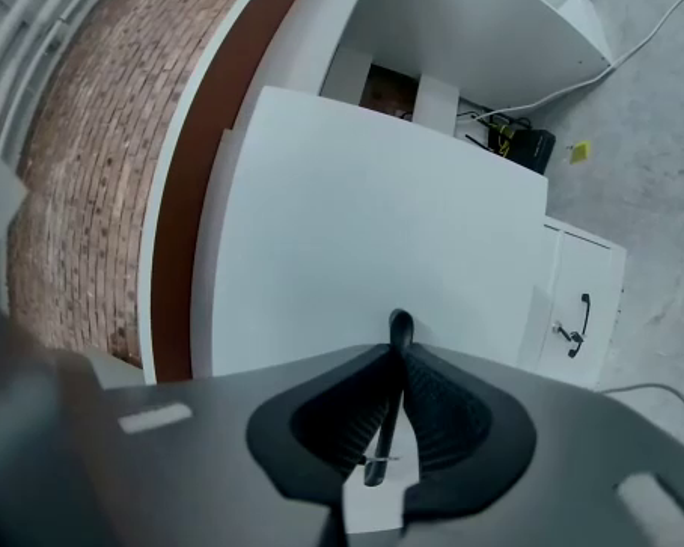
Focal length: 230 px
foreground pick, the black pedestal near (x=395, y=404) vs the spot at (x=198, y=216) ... Not visible.
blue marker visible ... False.
closest to lens, the spot at (x=309, y=50) or the thin dark handle near (x=398, y=338) ... The thin dark handle near (x=398, y=338).
